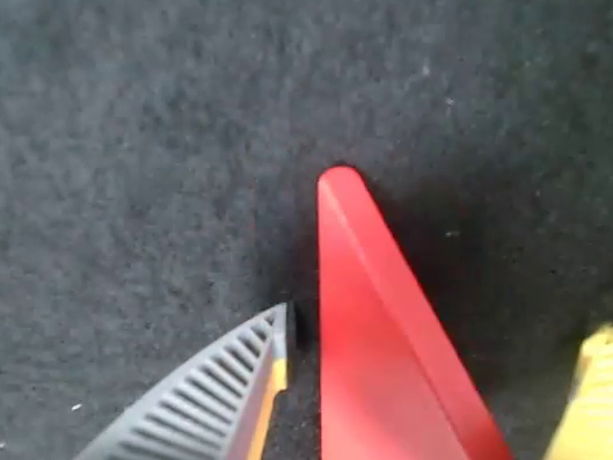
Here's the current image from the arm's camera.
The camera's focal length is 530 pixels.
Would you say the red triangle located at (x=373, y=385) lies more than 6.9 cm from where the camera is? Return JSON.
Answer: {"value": true}
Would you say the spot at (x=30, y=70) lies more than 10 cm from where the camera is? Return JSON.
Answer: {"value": false}
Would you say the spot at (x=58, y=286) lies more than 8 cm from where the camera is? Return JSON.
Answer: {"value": true}
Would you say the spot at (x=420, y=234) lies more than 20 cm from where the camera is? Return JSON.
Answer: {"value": false}
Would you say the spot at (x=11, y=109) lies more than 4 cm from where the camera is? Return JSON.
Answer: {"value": true}
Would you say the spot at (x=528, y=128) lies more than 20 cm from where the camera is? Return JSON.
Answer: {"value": false}
